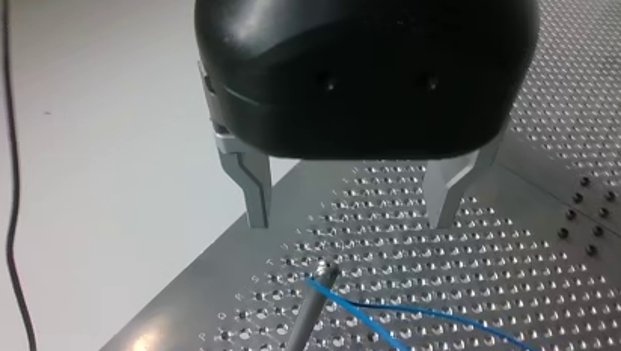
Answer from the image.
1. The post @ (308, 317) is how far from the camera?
Approx. 25.1 cm
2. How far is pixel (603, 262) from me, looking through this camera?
Approx. 44.5 cm
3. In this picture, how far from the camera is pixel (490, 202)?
Approx. 47.0 cm
